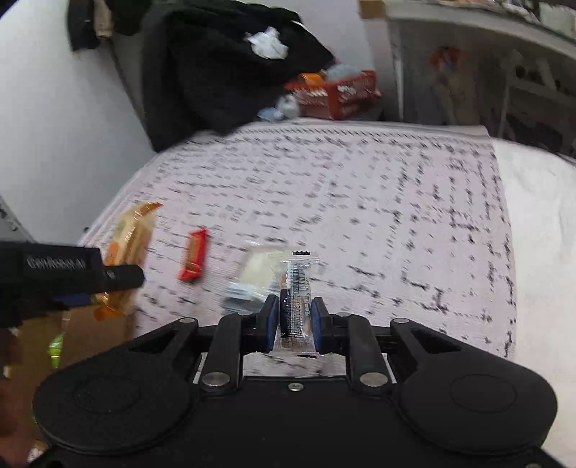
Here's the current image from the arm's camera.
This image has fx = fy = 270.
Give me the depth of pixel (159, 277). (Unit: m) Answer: Close to 0.307 m.
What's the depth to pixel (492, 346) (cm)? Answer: 16.2 cm or so.
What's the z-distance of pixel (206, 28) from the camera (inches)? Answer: I'd say 17.2 in.
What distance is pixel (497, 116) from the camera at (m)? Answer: Close to 0.524 m.
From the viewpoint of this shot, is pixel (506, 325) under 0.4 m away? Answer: Yes
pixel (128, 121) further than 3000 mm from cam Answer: No
